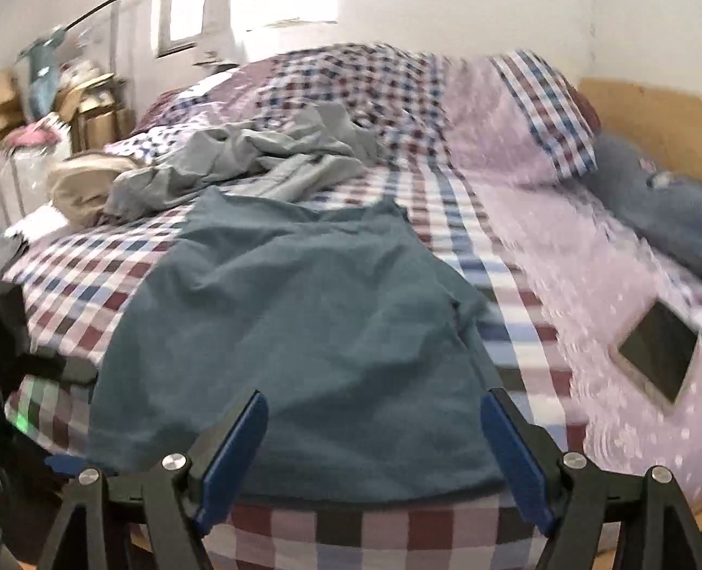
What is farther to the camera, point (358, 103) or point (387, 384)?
point (358, 103)

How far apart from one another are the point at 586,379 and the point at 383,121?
31.49 inches

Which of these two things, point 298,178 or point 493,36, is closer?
point 298,178

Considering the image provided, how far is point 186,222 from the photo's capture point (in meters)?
0.313

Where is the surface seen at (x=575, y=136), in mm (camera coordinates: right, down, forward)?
(522, -366, 602)

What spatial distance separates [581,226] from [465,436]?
1.618 ft

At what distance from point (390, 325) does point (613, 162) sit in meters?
0.883

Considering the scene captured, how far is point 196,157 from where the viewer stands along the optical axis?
584 mm

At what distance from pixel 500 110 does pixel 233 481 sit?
92.0 centimetres

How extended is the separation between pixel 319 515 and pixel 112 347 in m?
0.179

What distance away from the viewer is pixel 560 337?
0.215 metres

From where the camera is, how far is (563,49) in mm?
984

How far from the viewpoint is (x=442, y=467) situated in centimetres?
14.2

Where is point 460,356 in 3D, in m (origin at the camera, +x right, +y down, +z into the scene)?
(0.065, 0.043, 0.190)

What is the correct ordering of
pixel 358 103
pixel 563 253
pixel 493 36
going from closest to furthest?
pixel 563 253
pixel 358 103
pixel 493 36

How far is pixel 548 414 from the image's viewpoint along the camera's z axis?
162mm

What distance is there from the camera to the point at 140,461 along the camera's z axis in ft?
0.455

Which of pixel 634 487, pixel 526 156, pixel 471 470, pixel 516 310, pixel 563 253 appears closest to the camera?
pixel 634 487

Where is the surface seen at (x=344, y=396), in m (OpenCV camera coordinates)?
(-0.004, 0.059, 0.171)

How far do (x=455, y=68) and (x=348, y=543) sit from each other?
3.867ft

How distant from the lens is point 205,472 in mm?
64

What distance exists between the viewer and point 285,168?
0.580 m

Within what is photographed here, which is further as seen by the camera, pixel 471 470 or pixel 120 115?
pixel 120 115
